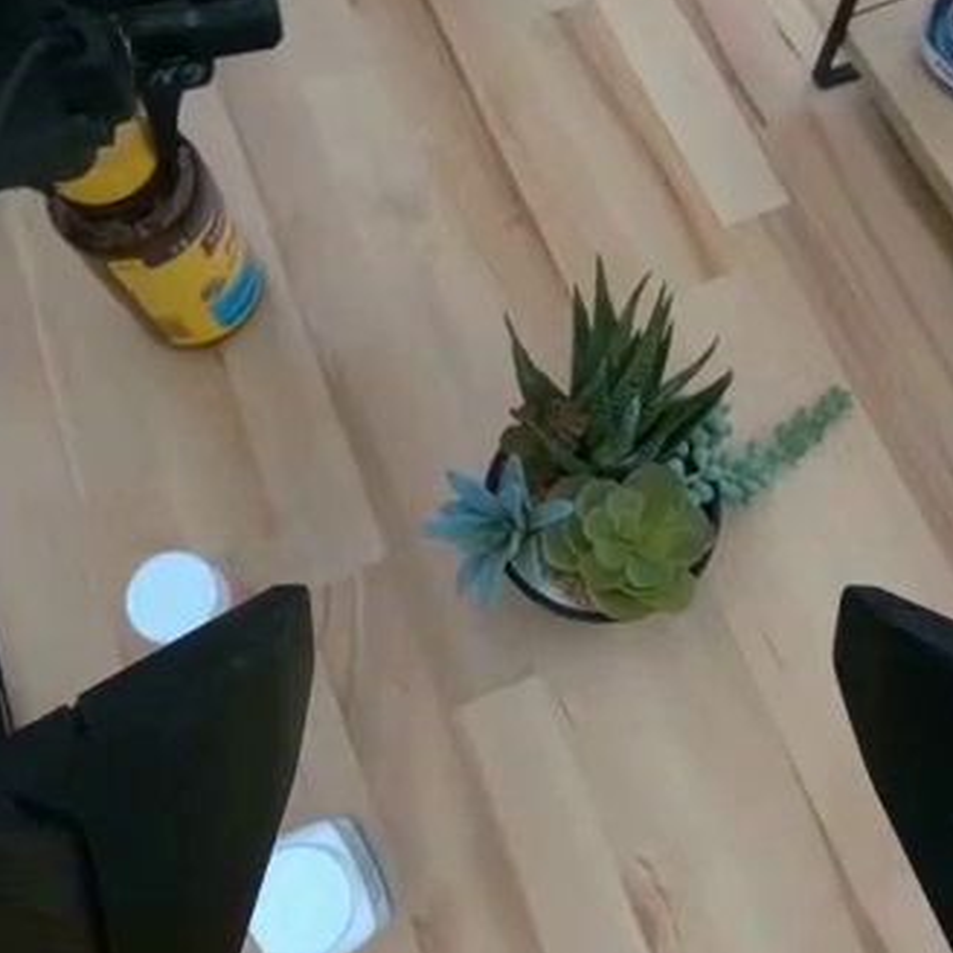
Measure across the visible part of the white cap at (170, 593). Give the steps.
Actual size ≈ 4.0 cm
Endpoints: (128, 619), (213, 569)
Apparent size = √((213 − 128)² + (619 − 569)²) = 99 px
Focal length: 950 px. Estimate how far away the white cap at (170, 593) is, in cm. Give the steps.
Depth = focal length × actual size / apparent size = 950 × 4.0 / 99 = 38.4 cm
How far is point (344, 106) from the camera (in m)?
0.557
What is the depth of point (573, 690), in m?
0.444
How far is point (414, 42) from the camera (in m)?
0.570
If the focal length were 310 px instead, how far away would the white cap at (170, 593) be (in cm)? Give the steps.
Depth = focal length × actual size / apparent size = 310 × 4.0 / 99 = 12.5 cm
